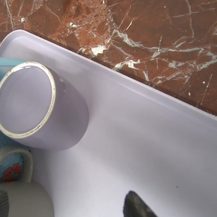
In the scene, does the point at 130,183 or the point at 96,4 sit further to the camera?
the point at 96,4

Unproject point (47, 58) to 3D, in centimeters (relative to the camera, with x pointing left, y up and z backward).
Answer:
(9.7, 7.6, -26.6)

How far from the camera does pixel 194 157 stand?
0.673 ft

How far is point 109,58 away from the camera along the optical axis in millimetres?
251

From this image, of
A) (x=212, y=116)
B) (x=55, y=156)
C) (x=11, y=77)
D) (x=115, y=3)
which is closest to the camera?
(x=11, y=77)

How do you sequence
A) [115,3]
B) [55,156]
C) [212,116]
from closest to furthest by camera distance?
[212,116] → [55,156] → [115,3]

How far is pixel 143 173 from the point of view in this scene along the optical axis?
20.9cm

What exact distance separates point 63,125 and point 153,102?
0.362ft

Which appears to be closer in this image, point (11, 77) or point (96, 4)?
point (11, 77)

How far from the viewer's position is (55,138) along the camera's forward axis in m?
0.176

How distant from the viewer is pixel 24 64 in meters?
0.165

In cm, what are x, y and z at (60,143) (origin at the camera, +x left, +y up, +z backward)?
(5.5, -3.8, -19.5)

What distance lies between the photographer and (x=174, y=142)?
8.31 inches

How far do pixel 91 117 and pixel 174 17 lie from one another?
0.162 metres

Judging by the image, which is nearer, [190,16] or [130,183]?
[130,183]

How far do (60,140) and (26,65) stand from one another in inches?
3.30

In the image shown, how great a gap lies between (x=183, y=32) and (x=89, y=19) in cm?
13.1

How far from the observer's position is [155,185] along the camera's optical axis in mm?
204

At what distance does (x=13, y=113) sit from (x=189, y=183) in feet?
0.603

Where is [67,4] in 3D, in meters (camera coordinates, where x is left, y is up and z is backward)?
(0.071, 0.171, -0.291)

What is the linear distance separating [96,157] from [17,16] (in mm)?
292

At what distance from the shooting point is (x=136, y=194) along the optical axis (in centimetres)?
9.5

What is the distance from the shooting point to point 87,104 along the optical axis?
0.777 ft
